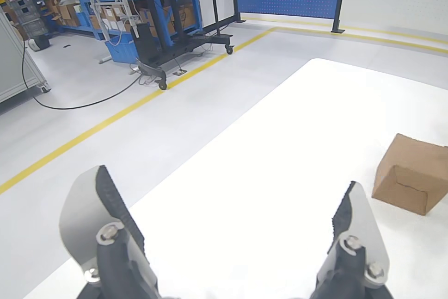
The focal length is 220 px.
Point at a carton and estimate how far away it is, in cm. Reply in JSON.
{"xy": [414, 178], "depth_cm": 30.4}
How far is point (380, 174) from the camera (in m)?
0.35
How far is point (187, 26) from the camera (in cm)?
278.0
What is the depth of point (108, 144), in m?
1.53
